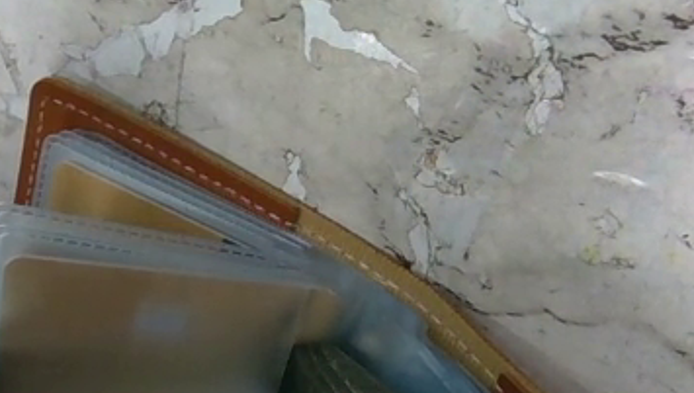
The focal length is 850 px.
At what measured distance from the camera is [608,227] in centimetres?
12.5

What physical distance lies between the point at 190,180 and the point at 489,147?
0.05 m

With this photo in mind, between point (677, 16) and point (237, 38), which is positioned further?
point (237, 38)

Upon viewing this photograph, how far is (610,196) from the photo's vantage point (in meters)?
0.12

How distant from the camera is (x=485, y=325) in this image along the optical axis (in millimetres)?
137

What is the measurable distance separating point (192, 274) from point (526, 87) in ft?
0.18

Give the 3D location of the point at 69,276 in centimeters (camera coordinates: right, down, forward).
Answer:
(-4.3, 1.2, 12.7)

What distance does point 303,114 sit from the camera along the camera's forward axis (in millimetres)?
140

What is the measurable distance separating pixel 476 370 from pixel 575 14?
54mm

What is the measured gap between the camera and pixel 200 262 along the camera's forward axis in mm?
134

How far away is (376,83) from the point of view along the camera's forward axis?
0.438 feet

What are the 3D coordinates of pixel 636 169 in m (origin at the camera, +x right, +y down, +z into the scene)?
(0.037, -0.003, 0.121)

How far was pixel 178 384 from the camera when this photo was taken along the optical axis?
14.0 centimetres

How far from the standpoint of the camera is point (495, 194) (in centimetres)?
13.0

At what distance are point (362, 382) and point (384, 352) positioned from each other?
0.02m

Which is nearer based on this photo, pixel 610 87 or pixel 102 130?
pixel 610 87

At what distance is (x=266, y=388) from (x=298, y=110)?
4.7cm

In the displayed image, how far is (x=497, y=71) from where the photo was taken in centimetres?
12.5

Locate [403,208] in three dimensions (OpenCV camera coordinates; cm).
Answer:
(0.8, 0.2, 13.8)

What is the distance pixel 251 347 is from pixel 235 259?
0.01 m
